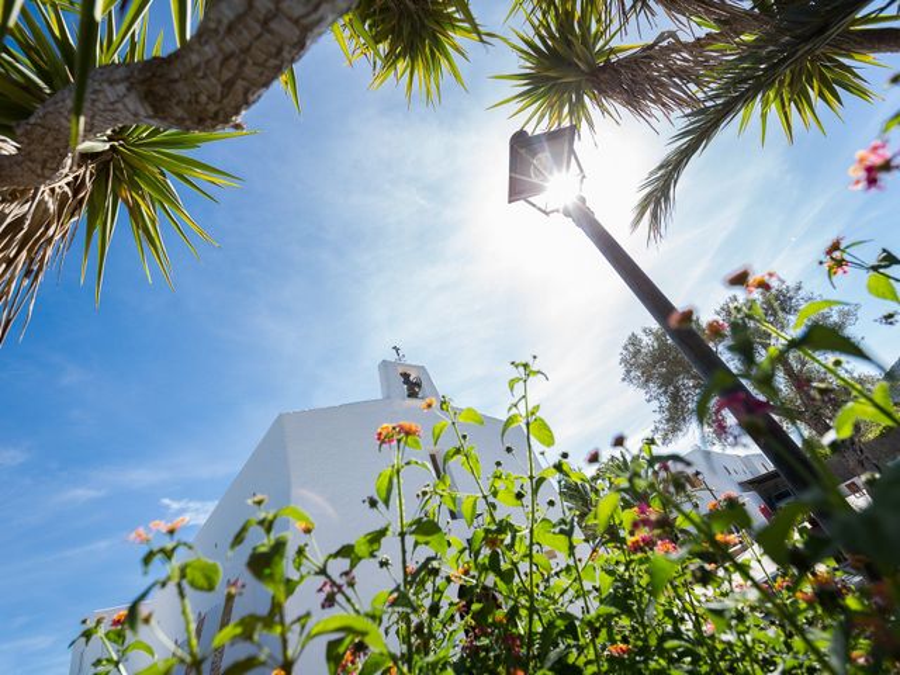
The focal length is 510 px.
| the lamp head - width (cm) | 42 |
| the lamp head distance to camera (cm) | 272 |
